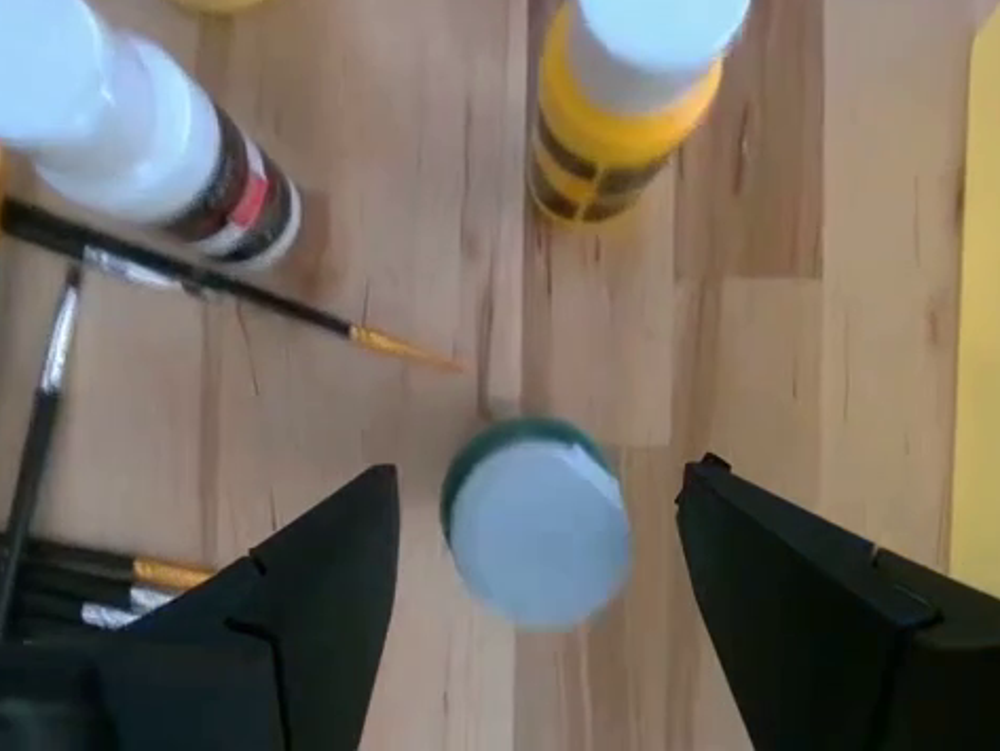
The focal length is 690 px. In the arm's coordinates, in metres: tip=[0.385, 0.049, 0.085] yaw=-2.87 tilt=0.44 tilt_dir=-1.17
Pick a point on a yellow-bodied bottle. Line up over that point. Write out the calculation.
Yellow-bodied bottle: at (631, 96)
Going straight down, the gripper lands at: (552, 488)
Error right in the image ≈ 0.013 m
Error up in the image ≈ 0.065 m
Image right, in the arm's axes = (cos(yaw), sin(yaw)) = (cos(-2.87), sin(-2.87)) = (-0.963, -0.268)
Image up, in the arm's axes = (-sin(yaw), cos(yaw)) = (0.268, -0.963)
Move = error right * image right + error up * image up = 0.013 * (-0.963, -0.268) + 0.065 * (0.268, -0.963) = (0.005, -0.066) m
Target = tip + move = (0.385, 0.049) + (0.005, -0.066) = (0.390, -0.017) m
Distance to move = sqrt(0.005^2 + (-0.066)^2) = 0.066 m
Already lined up (within 0.02 m)? 0.066 >= 0.02, so no
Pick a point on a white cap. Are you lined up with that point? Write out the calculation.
White cap: at (535, 529)
Going straight down, the gripper lands at: (552, 488)
Error right in the image ≈ -0.003 m
Error up in the image ≈ -0.006 m
Image right, in the arm's axes = (cos(yaw), sin(yaw)) = (cos(-2.87), sin(-2.87)) = (-0.963, -0.268)
Image up, in the arm's axes = (-sin(yaw), cos(yaw)) = (0.268, -0.963)
Move = error right * image right + error up * image up = -0.003 * (-0.963, -0.268) + (-0.006) * (0.268, -0.963) = (0.001, 0.007) m
Target = tip + move = (0.385, 0.049) + (0.001, 0.007) = (0.386, 0.056) m
Distance to move = sqrt(0.001^2 + 0.007^2) = 0.007 m
Lined up (within 0.02 m)? 0.007 < 0.02, so yes
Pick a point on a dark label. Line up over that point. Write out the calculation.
Dark label: at (235, 185)
Going straight down, the gripper lands at: (552, 488)
Error right in the image ≈ -0.070 m
Error up in the image ≈ 0.063 m
Image right, in the arm's axes = (cos(yaw), sin(yaw)) = (cos(-2.87), sin(-2.87)) = (-0.963, -0.268)
Image up, in the arm's axes = (-sin(yaw), cos(yaw)) = (0.268, -0.963)
Move = error right * image right + error up * image up = -0.070 * (-0.963, -0.268) + 0.063 * (0.268, -0.963) = (0.084, -0.042) m
Target = tip + move = (0.385, 0.049) + (0.084, -0.042) = (0.469, 0.007) m
Distance to move = sqrt(0.084^2 + (-0.042)^2) = 0.094 m
Already lined up (within 0.02 m)? 0.094 >= 0.02, so no
